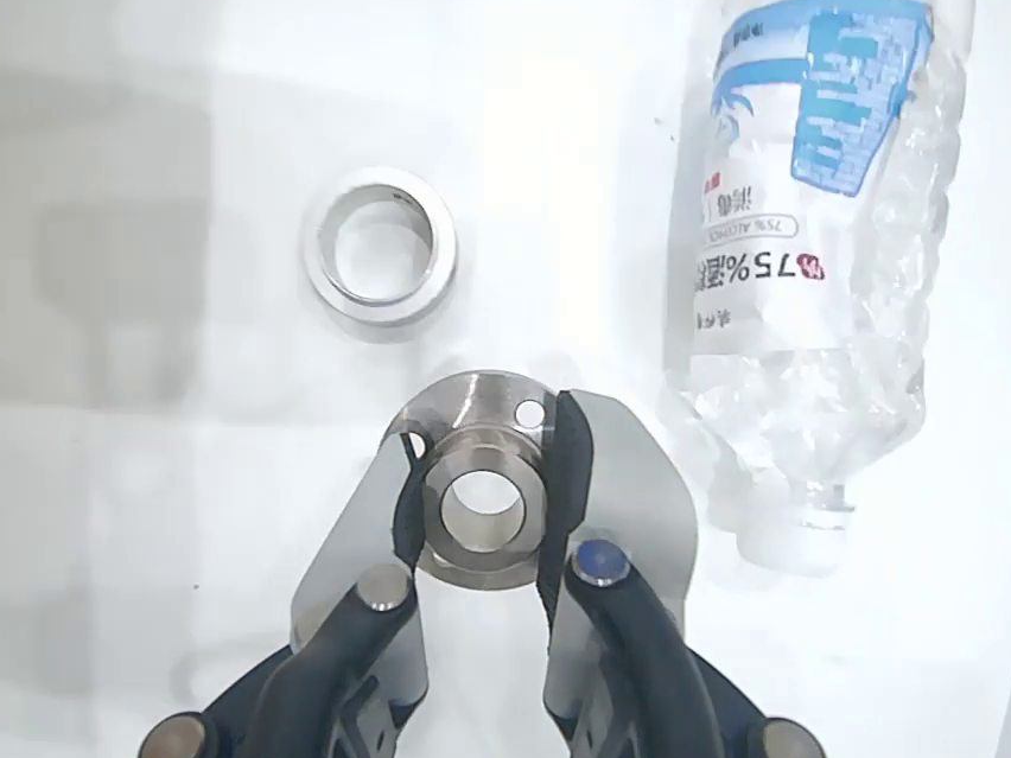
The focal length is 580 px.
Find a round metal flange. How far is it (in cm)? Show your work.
Location: (477, 422)
Edges: (458, 584), (474, 372)
Size in the image = sqrt((474 - 458)**2 + (584 - 372)**2) = 213 px
Real size ~ 4.7 cm
Distance from the camera = focal length * real size / size in the image = 580 * 4.7 / 213 = 12.8 cm
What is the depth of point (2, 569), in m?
0.204
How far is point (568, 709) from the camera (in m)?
0.093
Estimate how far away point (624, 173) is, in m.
0.192
